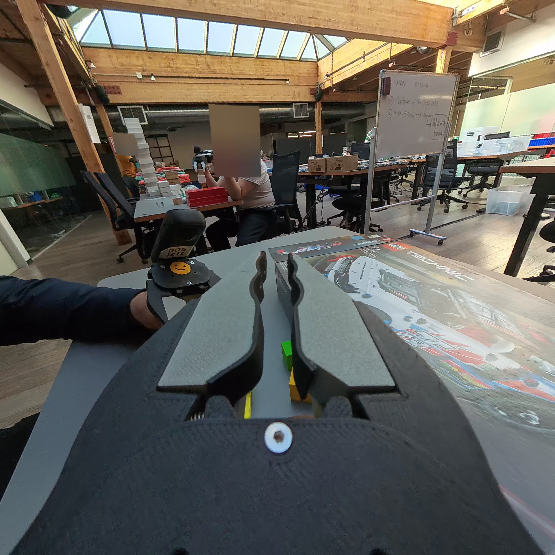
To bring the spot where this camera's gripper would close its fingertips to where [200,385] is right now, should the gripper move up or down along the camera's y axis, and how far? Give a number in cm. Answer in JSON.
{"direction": "down", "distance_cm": 4.4}

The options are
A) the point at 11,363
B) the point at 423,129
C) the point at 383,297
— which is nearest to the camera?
the point at 383,297

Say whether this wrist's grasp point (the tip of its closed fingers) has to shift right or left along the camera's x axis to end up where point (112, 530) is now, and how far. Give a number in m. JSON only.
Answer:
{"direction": "left", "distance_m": 0.027}

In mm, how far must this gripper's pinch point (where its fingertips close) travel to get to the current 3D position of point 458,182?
4468

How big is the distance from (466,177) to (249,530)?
512.1cm

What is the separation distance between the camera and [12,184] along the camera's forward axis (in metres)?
3.731

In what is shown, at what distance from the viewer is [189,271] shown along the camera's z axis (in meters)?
0.315

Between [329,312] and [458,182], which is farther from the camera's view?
[458,182]

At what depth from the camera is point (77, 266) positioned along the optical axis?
308.7cm

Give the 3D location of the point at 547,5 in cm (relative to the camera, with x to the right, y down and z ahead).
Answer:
(532.5, -536.5, 458.6)

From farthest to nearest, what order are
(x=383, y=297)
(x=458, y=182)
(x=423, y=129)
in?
(x=458, y=182), (x=423, y=129), (x=383, y=297)

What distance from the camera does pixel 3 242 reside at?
3096 mm

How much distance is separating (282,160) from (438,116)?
1451 millimetres

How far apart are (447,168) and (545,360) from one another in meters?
4.316

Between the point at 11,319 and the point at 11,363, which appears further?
the point at 11,363

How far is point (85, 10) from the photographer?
13.842 ft

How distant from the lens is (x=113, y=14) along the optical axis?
15.654ft

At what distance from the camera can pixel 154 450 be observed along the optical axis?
48mm

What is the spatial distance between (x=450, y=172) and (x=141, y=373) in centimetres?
449.1

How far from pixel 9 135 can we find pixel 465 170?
753.0 centimetres

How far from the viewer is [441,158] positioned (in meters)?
2.328

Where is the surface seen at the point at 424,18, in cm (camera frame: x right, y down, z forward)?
(287.1, -506.0, 455.6)

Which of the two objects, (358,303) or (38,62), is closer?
(358,303)

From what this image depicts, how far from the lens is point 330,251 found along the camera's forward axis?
452 millimetres

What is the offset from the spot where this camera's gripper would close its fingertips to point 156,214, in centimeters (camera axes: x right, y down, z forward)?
(-80.7, -40.5, 140.5)

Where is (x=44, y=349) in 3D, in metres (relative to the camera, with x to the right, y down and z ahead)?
(-1.573, 0.489, 1.573)

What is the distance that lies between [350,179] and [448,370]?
241.0 centimetres
